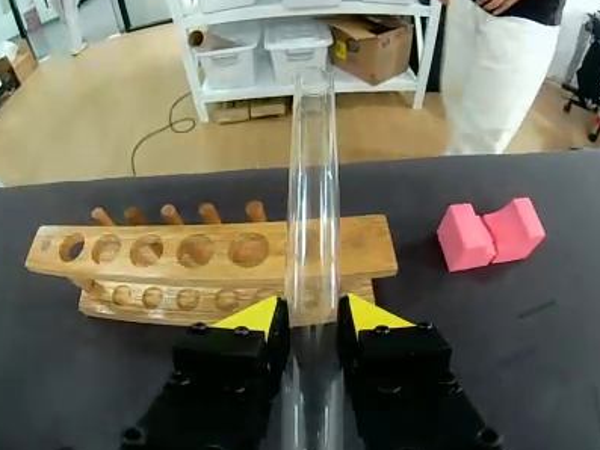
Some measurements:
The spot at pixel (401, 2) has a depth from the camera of 1052 millimeters.
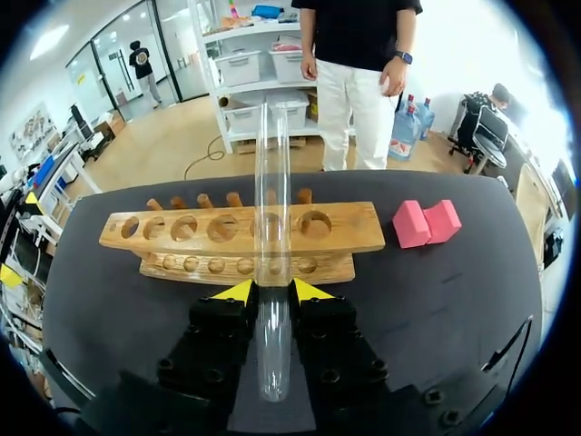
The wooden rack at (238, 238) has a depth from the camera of 115 millimeters.
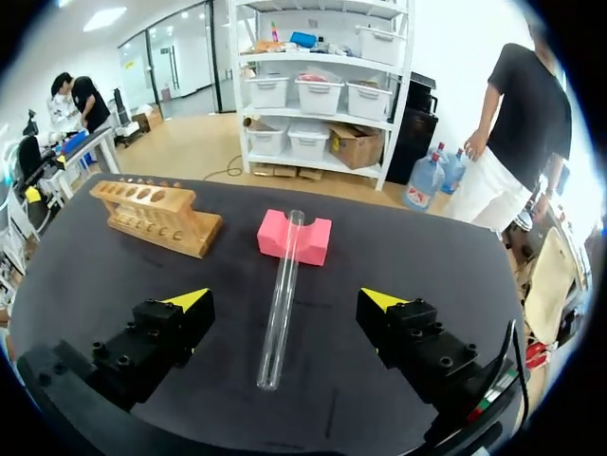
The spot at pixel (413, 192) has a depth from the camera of 1327 millimeters.
